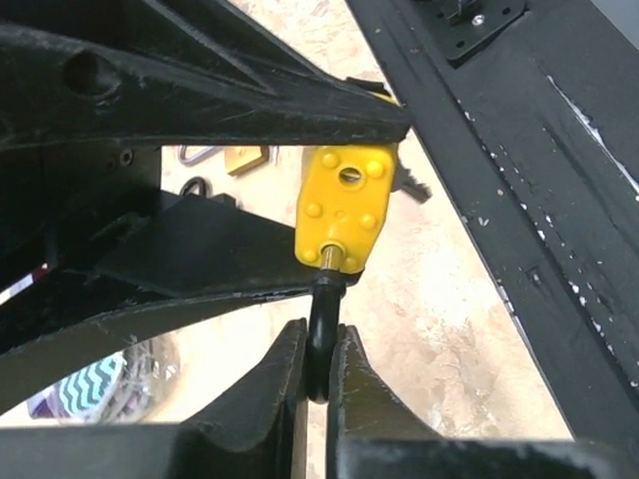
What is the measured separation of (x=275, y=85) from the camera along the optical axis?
12.2 centimetres

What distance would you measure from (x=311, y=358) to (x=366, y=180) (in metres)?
0.049

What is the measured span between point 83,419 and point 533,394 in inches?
14.95

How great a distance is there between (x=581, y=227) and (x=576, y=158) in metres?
0.047

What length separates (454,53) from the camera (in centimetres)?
38.0

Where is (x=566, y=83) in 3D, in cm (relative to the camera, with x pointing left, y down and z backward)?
(-16.9, -10.7, -32.1)

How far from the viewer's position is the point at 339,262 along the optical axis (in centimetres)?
14.3

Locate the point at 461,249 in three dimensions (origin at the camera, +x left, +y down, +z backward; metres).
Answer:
(-0.101, 0.008, -0.333)

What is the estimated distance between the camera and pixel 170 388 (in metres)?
0.451

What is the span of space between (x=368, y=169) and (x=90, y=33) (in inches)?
2.87

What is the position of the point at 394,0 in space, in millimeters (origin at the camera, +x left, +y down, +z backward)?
(-71, -225, -456)

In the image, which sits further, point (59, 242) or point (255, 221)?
point (255, 221)

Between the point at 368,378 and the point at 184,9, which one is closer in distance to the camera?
the point at 368,378

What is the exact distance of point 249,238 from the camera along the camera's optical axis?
0.158 m

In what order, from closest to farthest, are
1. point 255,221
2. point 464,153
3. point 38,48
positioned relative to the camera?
1. point 38,48
2. point 255,221
3. point 464,153

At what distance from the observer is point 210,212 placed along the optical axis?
0.547ft

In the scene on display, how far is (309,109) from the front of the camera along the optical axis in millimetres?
116

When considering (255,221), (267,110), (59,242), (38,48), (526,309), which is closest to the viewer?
(38,48)

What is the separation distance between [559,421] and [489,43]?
10.96 inches

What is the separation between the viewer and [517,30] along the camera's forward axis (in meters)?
0.358

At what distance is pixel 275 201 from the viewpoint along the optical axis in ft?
1.489

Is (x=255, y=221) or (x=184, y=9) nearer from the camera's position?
(x=184, y=9)

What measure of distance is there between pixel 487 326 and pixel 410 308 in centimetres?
5.8
